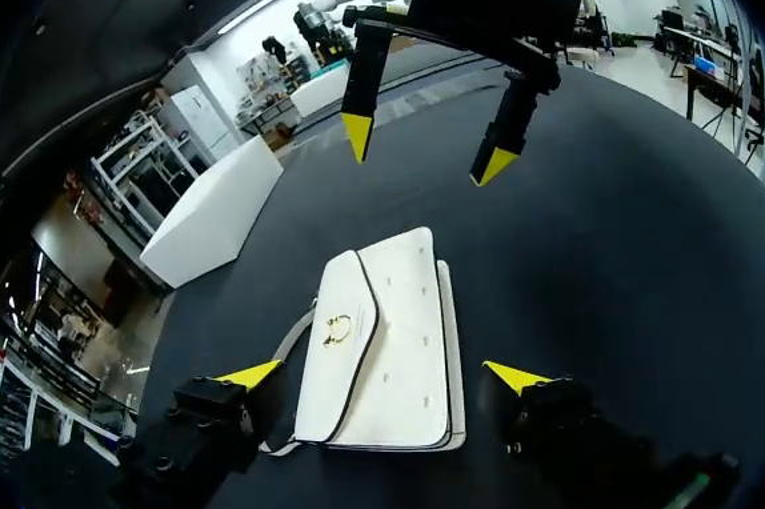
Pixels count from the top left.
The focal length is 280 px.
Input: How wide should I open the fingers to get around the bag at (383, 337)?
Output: About 13.6 centimetres across.
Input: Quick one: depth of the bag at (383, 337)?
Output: I'd say 22.1 centimetres.
